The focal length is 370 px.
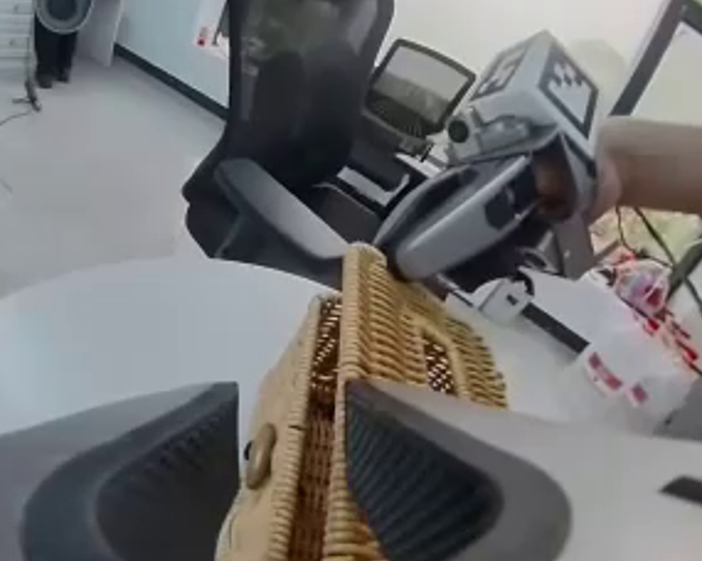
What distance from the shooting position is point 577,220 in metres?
0.233

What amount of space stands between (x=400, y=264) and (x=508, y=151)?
0.104m

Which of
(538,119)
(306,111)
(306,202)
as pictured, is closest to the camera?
(538,119)

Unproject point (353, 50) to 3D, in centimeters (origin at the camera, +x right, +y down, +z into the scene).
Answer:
(2.1, -57.4, 81.6)

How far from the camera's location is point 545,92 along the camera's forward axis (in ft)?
0.640

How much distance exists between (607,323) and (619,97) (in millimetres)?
1133

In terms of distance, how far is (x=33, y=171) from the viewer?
111.9cm

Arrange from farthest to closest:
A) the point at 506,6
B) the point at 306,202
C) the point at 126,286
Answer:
the point at 506,6 > the point at 306,202 > the point at 126,286

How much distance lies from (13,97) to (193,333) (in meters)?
2.209

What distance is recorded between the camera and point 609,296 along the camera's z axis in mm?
1916

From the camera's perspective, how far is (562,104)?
0.658ft

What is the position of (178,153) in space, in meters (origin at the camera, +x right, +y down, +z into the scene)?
(-0.931, -0.668, 1.772)

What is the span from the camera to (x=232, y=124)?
66.0cm

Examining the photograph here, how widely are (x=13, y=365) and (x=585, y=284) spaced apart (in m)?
2.337

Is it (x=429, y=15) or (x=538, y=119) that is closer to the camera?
(x=538, y=119)

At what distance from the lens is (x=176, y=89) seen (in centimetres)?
236.3

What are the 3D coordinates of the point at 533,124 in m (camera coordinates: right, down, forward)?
(0.117, -0.092, 0.211)

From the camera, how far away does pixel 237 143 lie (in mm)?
690

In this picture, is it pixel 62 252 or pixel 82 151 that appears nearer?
pixel 62 252

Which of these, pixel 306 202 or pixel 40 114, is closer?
pixel 306 202

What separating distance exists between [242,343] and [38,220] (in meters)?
1.248

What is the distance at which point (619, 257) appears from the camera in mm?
1947

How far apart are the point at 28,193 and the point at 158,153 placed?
75.3 cm
